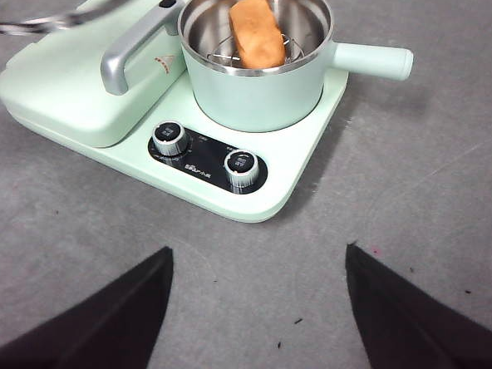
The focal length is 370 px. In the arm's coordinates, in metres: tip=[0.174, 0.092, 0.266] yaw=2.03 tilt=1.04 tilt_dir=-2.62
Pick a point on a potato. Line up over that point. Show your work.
Potato: pixel (258, 31)
Where the gripper would land: below the image
Offset right in the image ≈ -0.012 m
Offset up in the image ≈ 0.287 m
Image right, in the arm's axes = (cos(yaw), sin(yaw)) = (cos(2.03), sin(2.03)) = (-0.443, 0.896)
Image up, in the arm's axes = (-sin(yaw), cos(yaw)) = (-0.896, -0.443)
Move = offset right · image right + offset up · image up = -0.012 · (-0.443, 0.896) + 0.287 · (-0.896, -0.443) = (-0.252, -0.138) m
Goal = tip + move = (0.174, 0.092) + (-0.252, -0.138) = (-0.078, -0.046) m
Length of the move = √((-0.252)² + (-0.138)²) = 0.287 m
Lined up before moving (within 0.02 m)? 0.287 ≥ 0.02, so no
